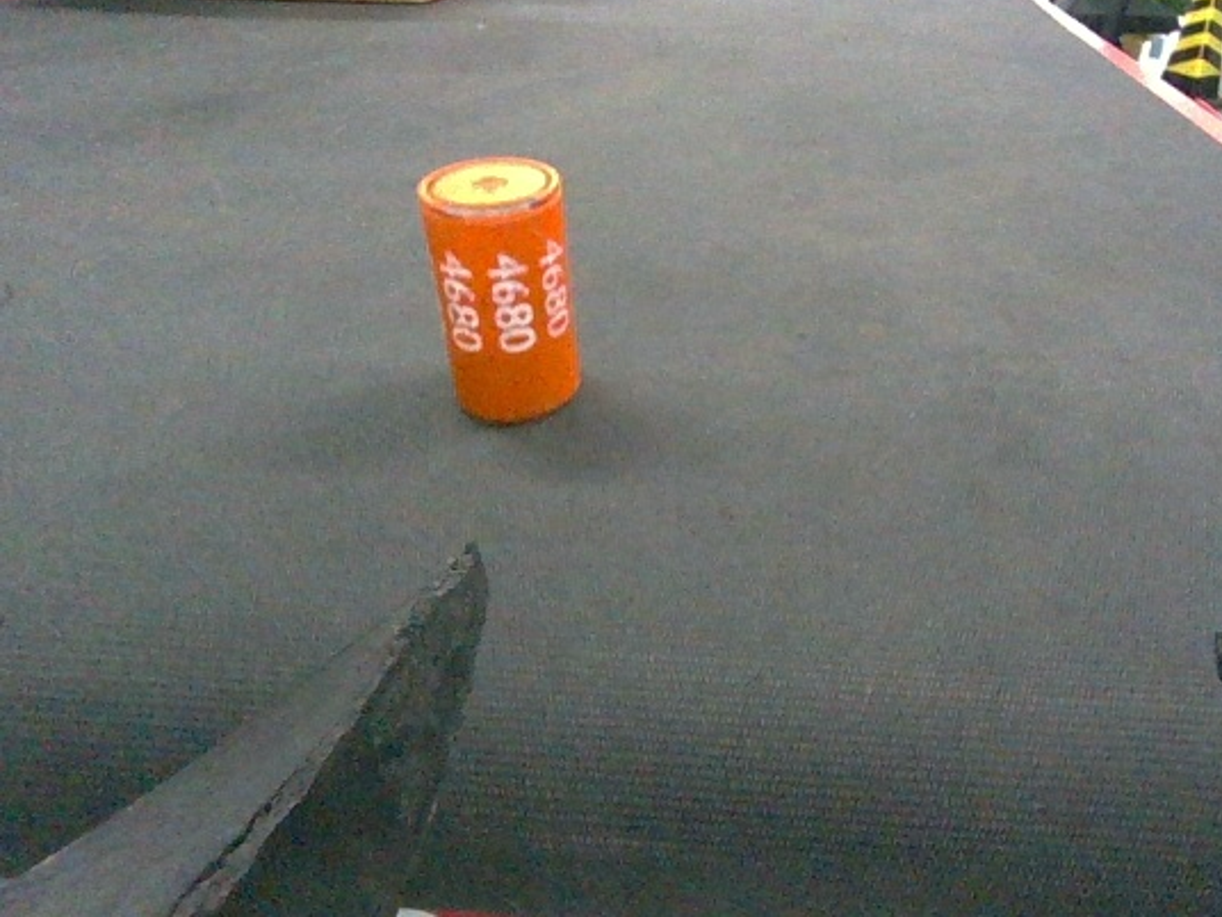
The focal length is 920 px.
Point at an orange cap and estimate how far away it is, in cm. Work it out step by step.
Position in the image: (498, 290)
Edges: (486, 158), (516, 423)
Span in the image = sqrt((516 - 486)**2 + (423 - 158)**2) = 267 px
True span ~ 9.5 cm
Distance from the camera = focal length * true span / span in the image = 920 * 9.5 / 267 = 32.7 cm
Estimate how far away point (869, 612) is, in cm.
26.5
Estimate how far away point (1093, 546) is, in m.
0.289
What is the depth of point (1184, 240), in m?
0.510
